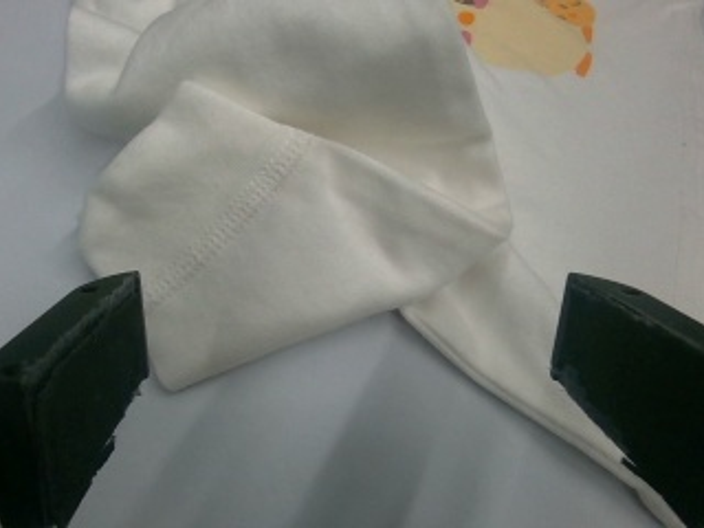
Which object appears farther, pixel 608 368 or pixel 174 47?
pixel 174 47

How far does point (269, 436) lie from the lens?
0.125 metres

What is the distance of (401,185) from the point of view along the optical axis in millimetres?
134

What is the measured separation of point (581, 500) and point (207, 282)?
0.118 meters

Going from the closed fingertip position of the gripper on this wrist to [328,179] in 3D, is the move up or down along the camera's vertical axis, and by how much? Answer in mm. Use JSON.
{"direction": "up", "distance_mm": 31}

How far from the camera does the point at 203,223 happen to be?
0.128 meters

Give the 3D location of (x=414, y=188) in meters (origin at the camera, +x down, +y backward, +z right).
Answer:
(-0.021, -0.134, 0.017)

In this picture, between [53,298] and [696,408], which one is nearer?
[696,408]

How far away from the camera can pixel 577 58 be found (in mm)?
247

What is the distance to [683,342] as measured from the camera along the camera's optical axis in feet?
0.235

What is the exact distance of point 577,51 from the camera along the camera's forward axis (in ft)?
0.821

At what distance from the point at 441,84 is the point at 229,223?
0.072 metres

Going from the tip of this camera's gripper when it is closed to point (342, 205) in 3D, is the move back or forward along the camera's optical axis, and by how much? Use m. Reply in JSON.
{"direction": "forward", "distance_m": 0.019}

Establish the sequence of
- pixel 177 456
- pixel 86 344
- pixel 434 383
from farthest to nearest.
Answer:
1. pixel 434 383
2. pixel 177 456
3. pixel 86 344

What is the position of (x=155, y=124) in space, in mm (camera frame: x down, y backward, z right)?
(-39, -129, -55)

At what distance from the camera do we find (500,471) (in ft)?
0.438

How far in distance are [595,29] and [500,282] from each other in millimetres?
181

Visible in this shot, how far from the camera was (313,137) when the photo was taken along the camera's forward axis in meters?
0.130

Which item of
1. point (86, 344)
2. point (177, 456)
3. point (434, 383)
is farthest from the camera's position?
point (434, 383)

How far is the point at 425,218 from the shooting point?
137 millimetres

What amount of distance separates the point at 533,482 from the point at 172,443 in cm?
9.7

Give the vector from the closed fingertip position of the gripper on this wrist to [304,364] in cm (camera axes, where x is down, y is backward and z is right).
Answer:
(2.1, -2.3, -1.3)

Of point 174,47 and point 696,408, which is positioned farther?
point 174,47

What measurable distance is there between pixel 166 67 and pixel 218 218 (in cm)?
4.9

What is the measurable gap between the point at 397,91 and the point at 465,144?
0.094ft

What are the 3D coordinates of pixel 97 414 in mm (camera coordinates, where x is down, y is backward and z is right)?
(23, -69, -39)

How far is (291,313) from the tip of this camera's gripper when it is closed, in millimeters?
25
